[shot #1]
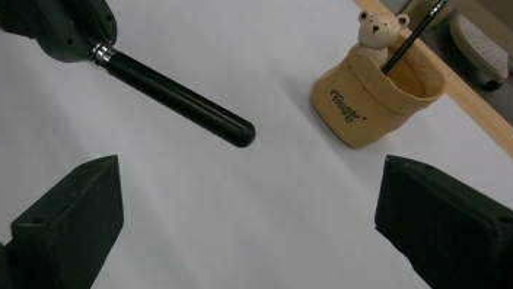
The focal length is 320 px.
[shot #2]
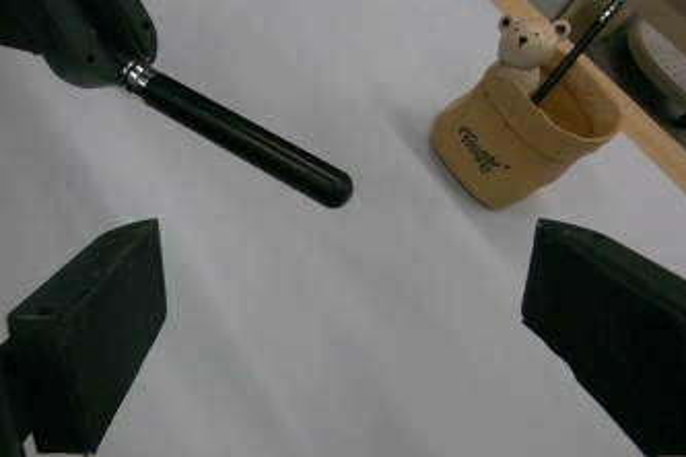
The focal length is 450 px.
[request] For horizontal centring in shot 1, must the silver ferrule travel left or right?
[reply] right
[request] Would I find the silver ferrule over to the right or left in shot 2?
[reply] left
